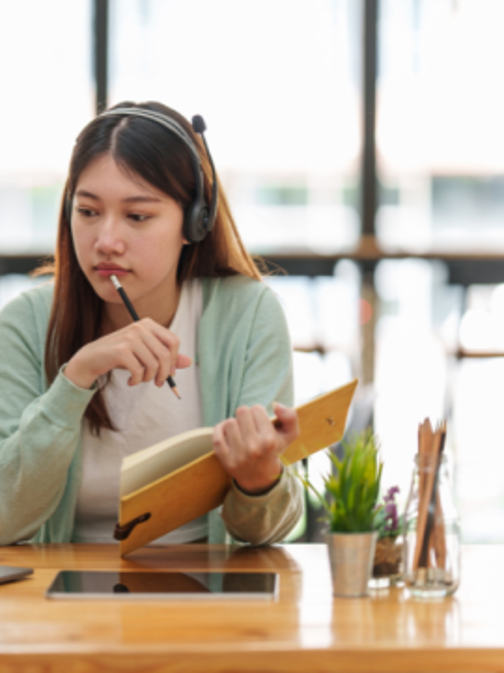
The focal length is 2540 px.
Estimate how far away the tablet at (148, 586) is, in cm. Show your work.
Edges: (50, 585), (277, 583)
Actual size ≈ 25.8 cm
Apparent size = √((277 − 50)² + (585 − 583)²) = 227 px
Depth = focal length × actual size ÷ apparent size = 2540 × 25.8 ÷ 227 = 288.7 cm
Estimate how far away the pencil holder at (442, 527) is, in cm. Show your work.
Edges: (445, 452), (445, 596)
Actual size ≈ 16.1 cm
Apparent size = 596 − 452 = 144 px
Depth = focal length × actual size ÷ apparent size = 2540 × 16.1 ÷ 144 = 284.0 cm
